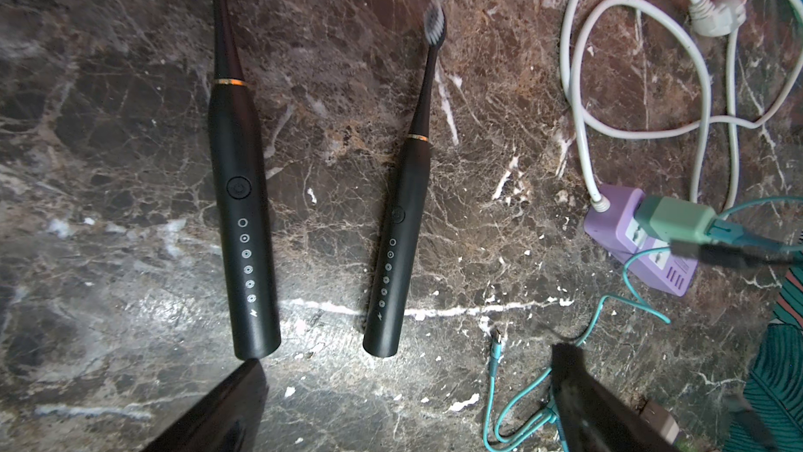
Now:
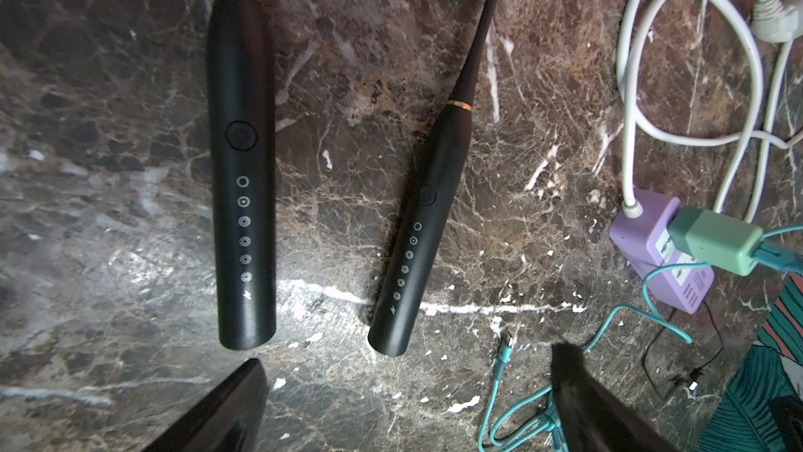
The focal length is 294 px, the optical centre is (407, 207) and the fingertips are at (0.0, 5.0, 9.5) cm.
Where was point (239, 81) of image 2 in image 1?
[233, 147]
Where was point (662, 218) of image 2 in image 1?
[626, 209]
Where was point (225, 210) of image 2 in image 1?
[231, 246]
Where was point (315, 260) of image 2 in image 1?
[310, 281]
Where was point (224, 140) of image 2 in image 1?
[226, 193]
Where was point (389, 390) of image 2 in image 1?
[390, 392]
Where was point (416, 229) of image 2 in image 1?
[392, 245]
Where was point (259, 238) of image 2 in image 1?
[260, 266]
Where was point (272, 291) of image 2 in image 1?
[276, 310]
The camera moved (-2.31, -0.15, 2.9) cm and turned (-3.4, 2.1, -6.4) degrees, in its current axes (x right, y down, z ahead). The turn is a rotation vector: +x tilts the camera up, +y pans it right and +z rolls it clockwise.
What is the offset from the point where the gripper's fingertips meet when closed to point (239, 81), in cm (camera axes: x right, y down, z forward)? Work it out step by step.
In image 1: (233, 147)
Lens distortion: small, but non-square pixels can throw off triangulation
Depth ≈ 10.8 cm
Right of the camera ≈ -6.2 cm
Down from the camera ≈ -4.3 cm
From the fingertips = (right, down, depth) − fingertips = (-6.2, -4.3, 10.8) − (0.0, 5.0, 9.5) = (-6.2, -9.3, 1.3) cm
Would closing now pinch that exact spot? no
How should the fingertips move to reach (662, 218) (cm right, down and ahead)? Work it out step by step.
In image 1: (626, 209)
Lens distortion: small
With the camera's turn undone = (626, 209) rotated by (3.4, -2.1, 6.4) degrees = (609, 215)
Shift in x = 609 − 662 = -53 px
Pixels from centre = 609 − 407 = 202 px
Depth = (focal length × move right − pixels from centre × move ahead) ÷ shift = (294 × (-2.31) − 202 × 2.9) ÷ (-53) = (-679.14 − 585.8) ÷ (-53) = -1264.94 ÷ (-53) = 23.9 cm
Right of the camera = (x − centre x) × depth ÷ focal length = (662 − 407) × 23.9 ÷ 294 = 20.7 cm
Down from the camera = (y − centre y) × depth ÷ focal length = (218 − 207) × 23.9 ÷ 294 = 0.9 cm
From the fingertips = (right, down, depth) − fingertips = (20.7, 0.9, 23.9) − (0.0, 5.0, 9.5) = (20.7, -4.1, 14.4) cm
Would closing now pinch that exact spot? no
